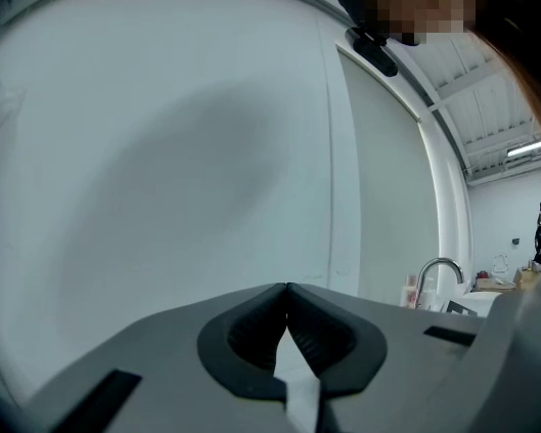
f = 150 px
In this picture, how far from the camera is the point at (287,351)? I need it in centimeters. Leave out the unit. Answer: 28.4
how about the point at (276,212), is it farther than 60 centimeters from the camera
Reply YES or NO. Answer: NO
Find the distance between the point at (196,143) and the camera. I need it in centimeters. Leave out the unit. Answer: 23.3
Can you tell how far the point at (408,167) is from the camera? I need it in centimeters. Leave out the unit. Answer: 83.3
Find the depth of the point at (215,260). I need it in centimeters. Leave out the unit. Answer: 22.5
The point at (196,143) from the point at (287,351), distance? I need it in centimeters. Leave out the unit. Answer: 45.5
